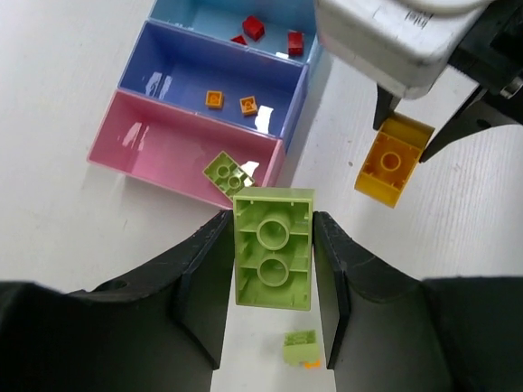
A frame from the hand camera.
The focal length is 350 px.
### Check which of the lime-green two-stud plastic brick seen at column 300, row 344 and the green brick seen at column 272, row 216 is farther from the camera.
lime-green two-stud plastic brick

